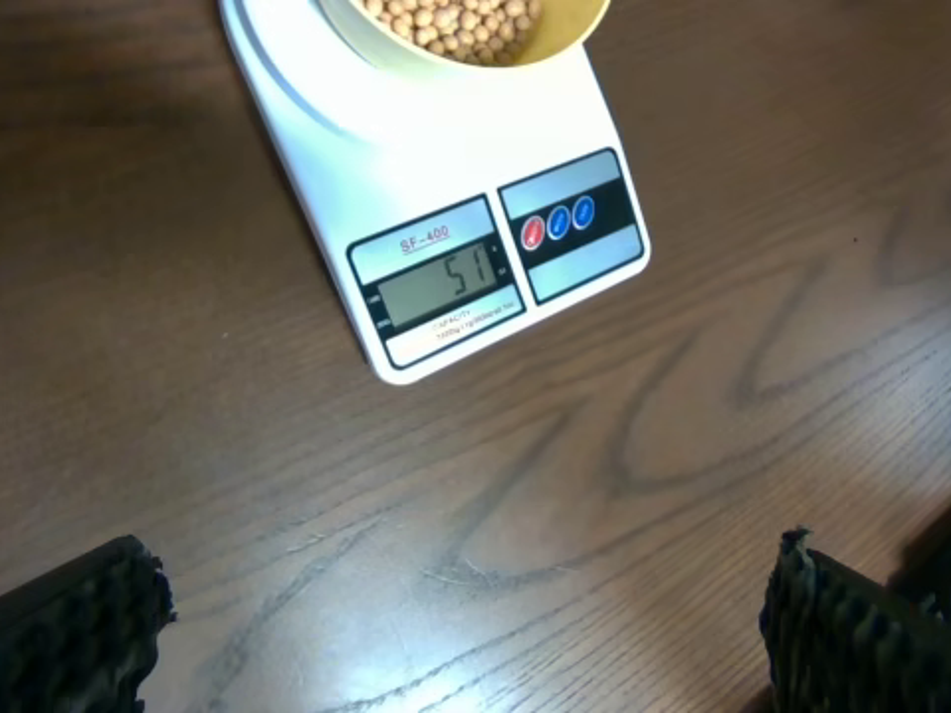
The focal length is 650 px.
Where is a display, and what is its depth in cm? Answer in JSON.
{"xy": [458, 274], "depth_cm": 27.6}
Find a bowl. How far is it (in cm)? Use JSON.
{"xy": [569, 30], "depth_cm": 24.1}
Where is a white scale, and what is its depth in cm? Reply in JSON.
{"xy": [462, 185], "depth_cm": 27.5}
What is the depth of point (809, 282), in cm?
38.1
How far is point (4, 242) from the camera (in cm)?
23.0
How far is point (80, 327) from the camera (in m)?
0.238
